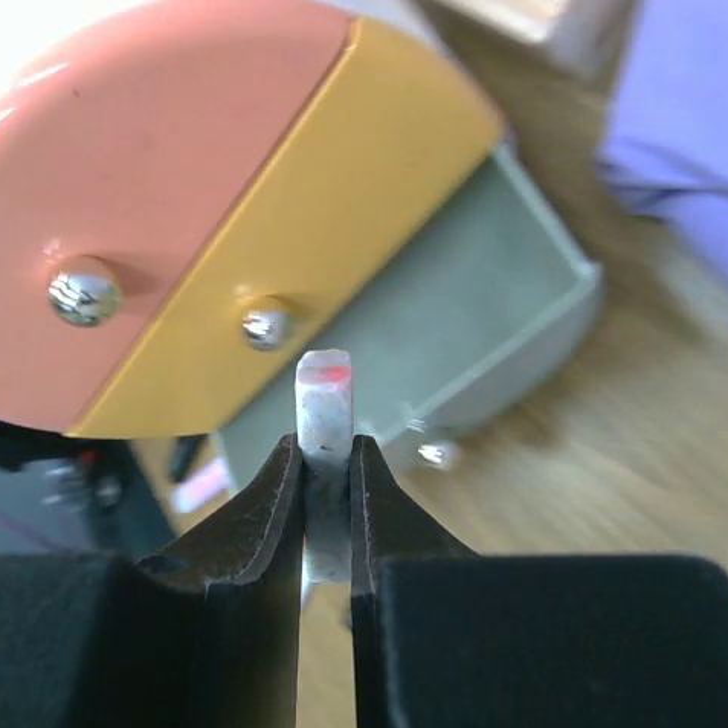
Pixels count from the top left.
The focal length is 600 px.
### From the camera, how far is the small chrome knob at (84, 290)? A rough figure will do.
19 centimetres

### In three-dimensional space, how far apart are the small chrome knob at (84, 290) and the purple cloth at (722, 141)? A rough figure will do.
24 centimetres

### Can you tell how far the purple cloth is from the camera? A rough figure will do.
23 centimetres

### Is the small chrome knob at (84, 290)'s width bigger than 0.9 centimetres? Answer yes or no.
Yes

